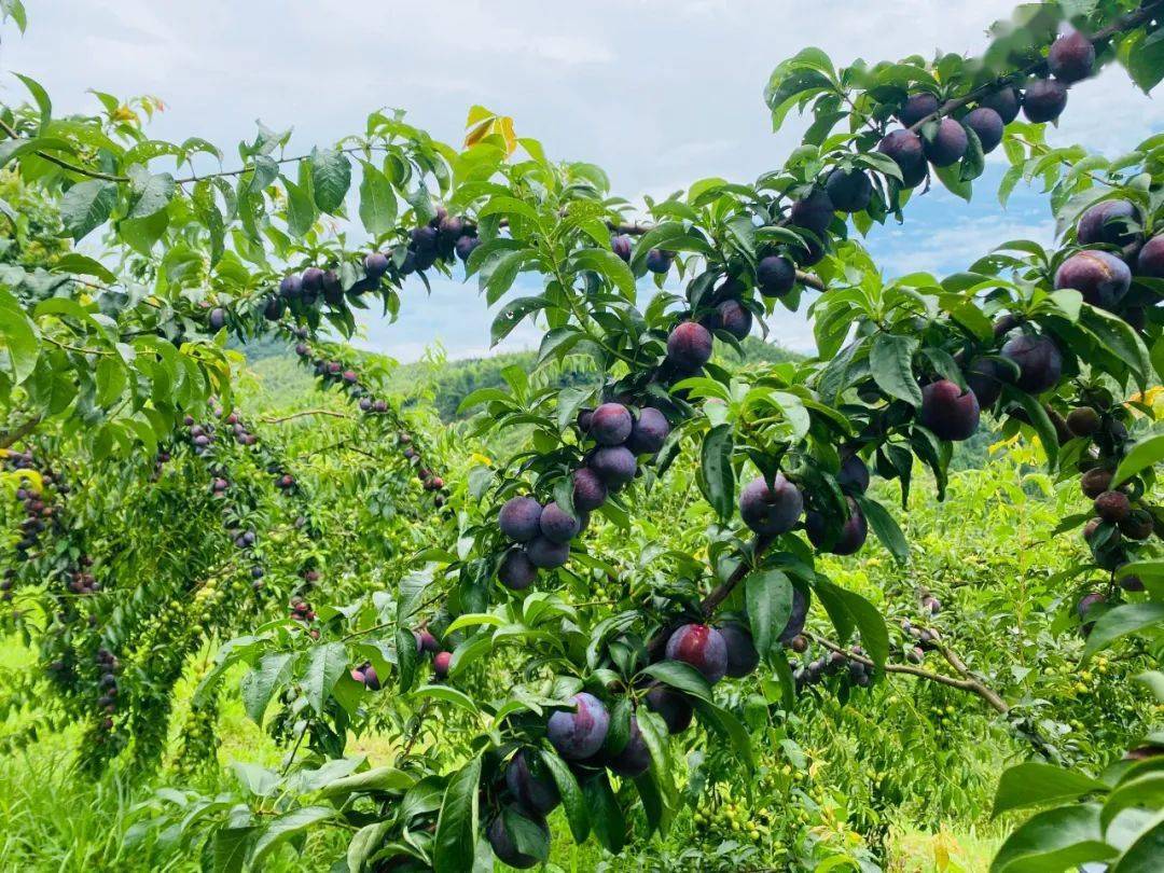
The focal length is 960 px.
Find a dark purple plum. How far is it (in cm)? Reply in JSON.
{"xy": [579, 728], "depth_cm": 81.2}
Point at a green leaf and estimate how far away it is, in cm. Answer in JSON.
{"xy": [1041, 786], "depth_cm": 58.6}
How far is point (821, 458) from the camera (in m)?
0.860
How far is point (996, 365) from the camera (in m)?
0.857
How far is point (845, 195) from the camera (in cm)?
106.8
